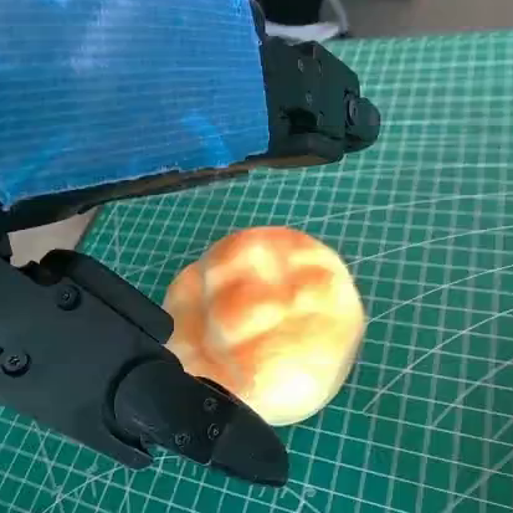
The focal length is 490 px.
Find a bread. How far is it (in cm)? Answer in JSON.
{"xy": [266, 312], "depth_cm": 16.3}
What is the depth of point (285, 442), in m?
0.18
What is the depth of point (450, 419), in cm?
17.1
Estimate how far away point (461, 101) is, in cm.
25.8
